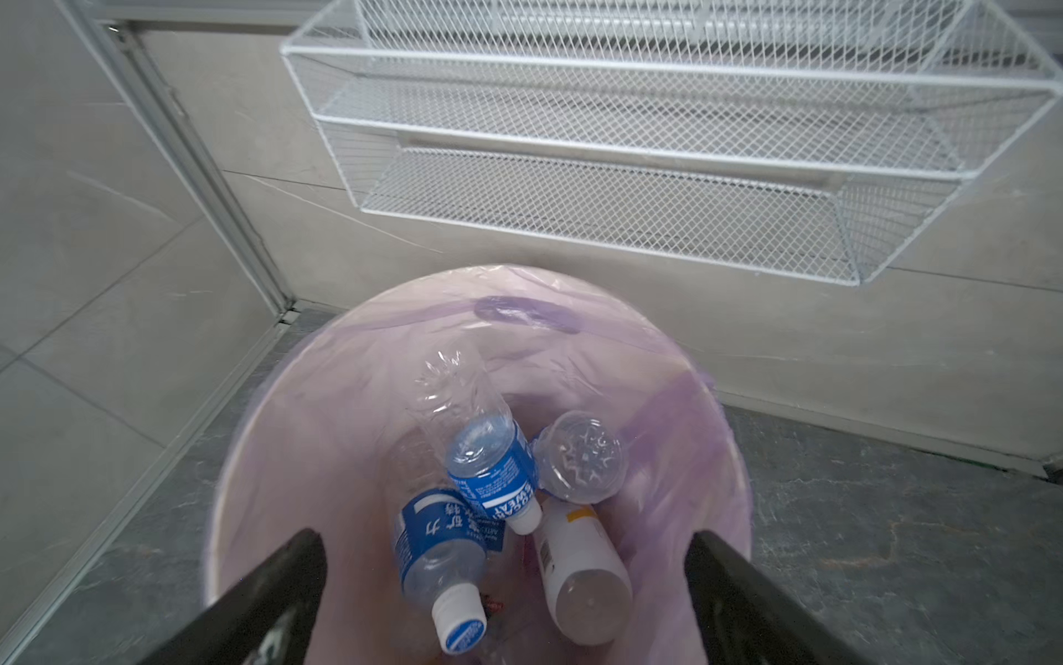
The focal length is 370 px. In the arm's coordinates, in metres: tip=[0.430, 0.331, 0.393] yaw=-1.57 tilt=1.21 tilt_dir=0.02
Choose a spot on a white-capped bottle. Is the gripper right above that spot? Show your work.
White-capped bottle: pixel (437, 538)
Spot straight below the gripper: (516, 655)
Offset right in the image: about -0.052 m
Offset up in the image: about 0.048 m
Image right, in the arm's axes = (cos(yaw), sin(yaw)) = (cos(-1.57), sin(-1.57)) = (0.001, -1.000)
Image up, in the arm's axes = (-sin(yaw), cos(yaw)) = (1.000, 0.001)
Move = offset right * image right + offset up * image up = -0.052 * (0.001, -1.000) + 0.048 * (1.000, 0.001) = (0.048, 0.052) m
New position = tip + move = (0.430, 0.331) + (0.048, 0.052) = (0.478, 0.383) m
Length of the move = sqrt(0.048^2 + 0.052^2) = 0.071 m
Lined up (within 0.02 m)? 0.071 >= 0.02, so no
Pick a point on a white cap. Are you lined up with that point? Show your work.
White cap: pixel (459, 617)
Spot straight below the gripper: (516, 655)
Offset right in the image: about -0.031 m
Offset up in the image: about 0.004 m
Image right, in the arm's axes = (cos(yaw), sin(yaw)) = (cos(-1.57), sin(-1.57)) = (0.001, -1.000)
Image up, in the arm's axes = (-sin(yaw), cos(yaw)) = (1.000, 0.001)
Move = offset right * image right + offset up * image up = -0.031 * (0.001, -1.000) + 0.004 * (1.000, 0.001) = (0.004, 0.031) m
New position = tip + move = (0.430, 0.331) + (0.004, 0.031) = (0.434, 0.362) m
Length of the move = sqrt(0.004^2 + 0.031^2) = 0.031 m
Lined up (within 0.02 m)? 0.031 >= 0.02, so no
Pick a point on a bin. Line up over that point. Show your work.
Bin: pixel (570, 349)
Spot straight below the gripper: (516, 655)
Offset right in the image: about 0.049 m
Offset up in the image: about 0.168 m
Image right, in the arm's axes = (cos(yaw), sin(yaw)) = (cos(-1.57), sin(-1.57)) = (0.001, -1.000)
Image up, in the arm's axes = (-sin(yaw), cos(yaw)) = (1.000, 0.001)
Move = offset right * image right + offset up * image up = 0.049 * (0.001, -1.000) + 0.168 * (1.000, 0.001) = (0.168, -0.049) m
New position = tip + move = (0.430, 0.331) + (0.168, -0.049) = (0.598, 0.282) m
Length of the move = sqrt(0.168^2 + (-0.049)^2) = 0.175 m
Lined up before the move (within 0.02 m)? 0.175 >= 0.02, so no
